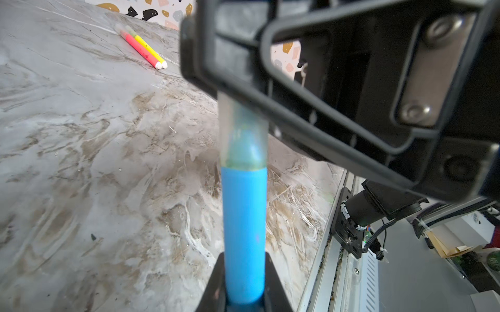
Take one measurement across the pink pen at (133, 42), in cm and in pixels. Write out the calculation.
True size ≈ 13.9 cm
Edges: (115, 24), (160, 68)
Size in pixels = √((160 - 115)² + (68 - 24)²) = 63 px
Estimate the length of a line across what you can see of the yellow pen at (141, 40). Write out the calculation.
True size ≈ 13.5 cm
Edges: (126, 25), (167, 67)
Size in pixels = √((167 - 126)² + (67 - 25)²) = 59 px
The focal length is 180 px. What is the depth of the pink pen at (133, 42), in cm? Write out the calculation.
Distance from the camera = focal length × true size / size in pixels = 180 × 13.9 / 63 = 39.7 cm
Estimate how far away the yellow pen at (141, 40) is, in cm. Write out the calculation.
Distance from the camera = focal length × true size / size in pixels = 180 × 13.5 / 59 = 41.2 cm
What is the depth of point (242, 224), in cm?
6.1
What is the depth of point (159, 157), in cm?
25.6
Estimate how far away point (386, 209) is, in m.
0.329
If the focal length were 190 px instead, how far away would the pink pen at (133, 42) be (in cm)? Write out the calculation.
Distance from the camera = focal length × true size / size in pixels = 190 × 13.9 / 63 = 41.9 cm
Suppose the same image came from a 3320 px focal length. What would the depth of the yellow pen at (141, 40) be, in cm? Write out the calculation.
Distance from the camera = focal length × true size / size in pixels = 3320 × 13.5 / 59 = 759.7 cm
